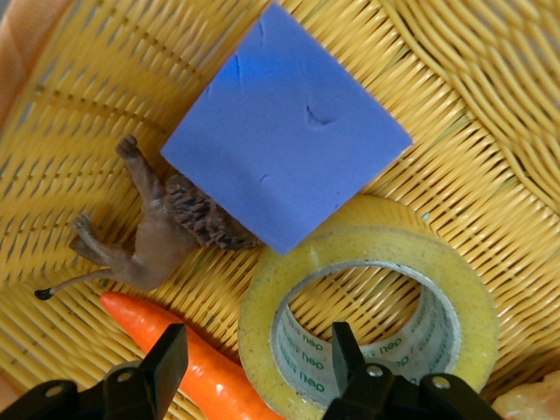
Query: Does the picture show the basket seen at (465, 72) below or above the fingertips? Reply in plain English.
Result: In the picture, the basket seen at (465, 72) is above the fingertips.
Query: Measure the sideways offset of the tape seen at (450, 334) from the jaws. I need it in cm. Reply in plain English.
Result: For the fingers to line up with the tape seen at (450, 334), the hand should shift 8 centimetres right.
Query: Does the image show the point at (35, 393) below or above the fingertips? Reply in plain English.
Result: The point at (35, 393) appears below the fingertips in the image.
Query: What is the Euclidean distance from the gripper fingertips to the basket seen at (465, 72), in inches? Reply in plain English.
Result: From the end effector fingertips to the basket seen at (465, 72) it is 6 inches.
